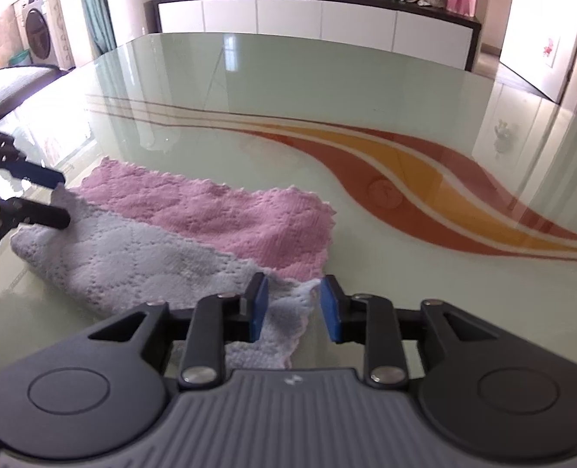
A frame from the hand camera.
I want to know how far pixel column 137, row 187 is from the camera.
The camera is 24.0 centimetres from pixel column 137, row 187.
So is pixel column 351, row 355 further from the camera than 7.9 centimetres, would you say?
Yes
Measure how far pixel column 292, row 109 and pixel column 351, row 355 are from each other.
Roughly 27.2 centimetres in a straight line.
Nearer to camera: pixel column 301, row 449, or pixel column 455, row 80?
That would be pixel column 301, row 449.
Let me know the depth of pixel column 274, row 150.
Pixel column 274, row 150 sits about 28.7 centimetres away.
